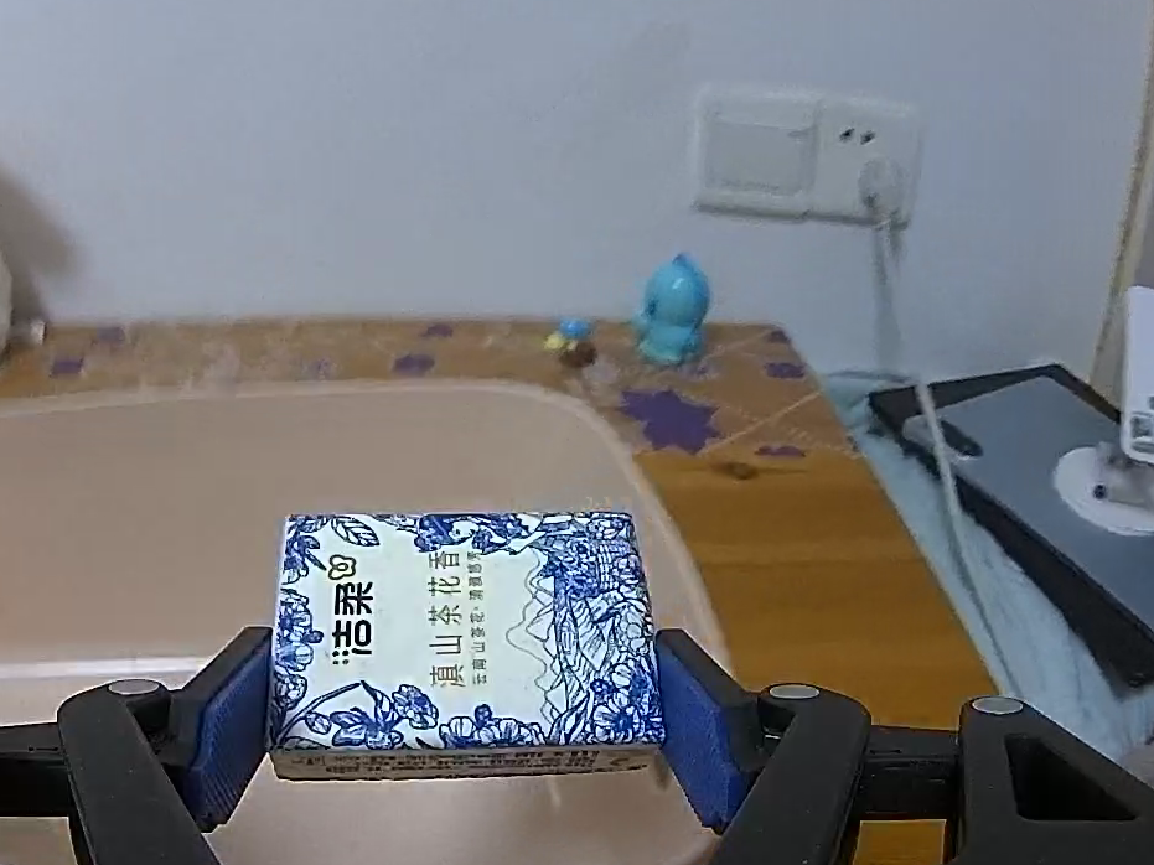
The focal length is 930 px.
What gripper opening do I need for the blue-and-white tissue pack seen at (x=435, y=647)? Tell me briefly.
Roughly 2 inches.

Estimate the camera's range to the blue-and-white tissue pack seen at (x=435, y=647). Tell me briefly.
Maybe 5 inches.

